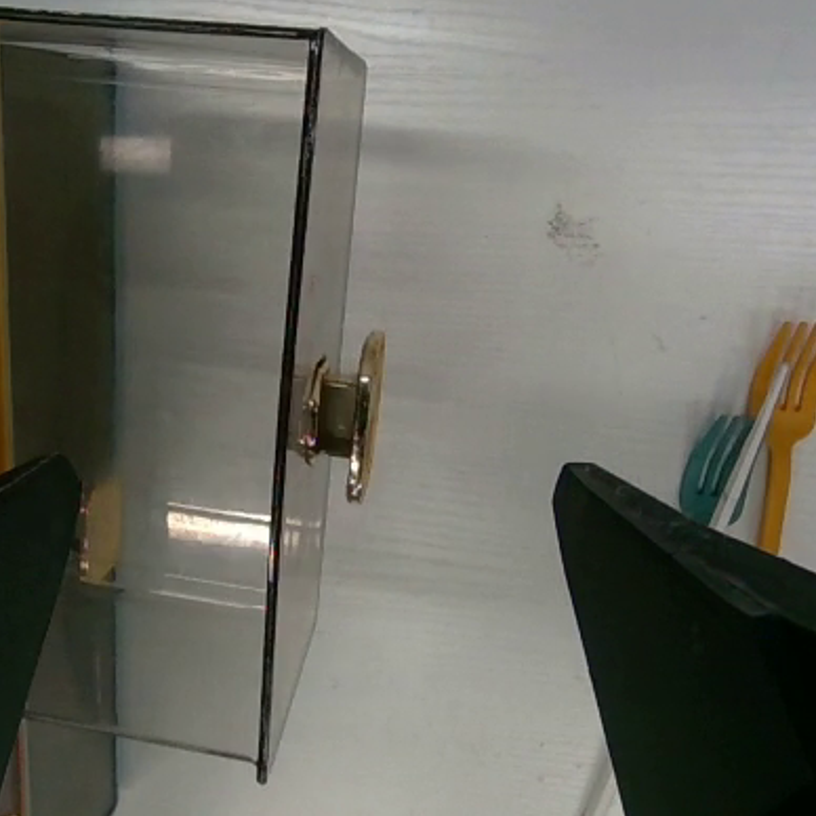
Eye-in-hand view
You're trying to reach the orange fork. Move left or right? Right.
What's the approach-axis offset to the orange fork from the fingertips? About 10.7cm.
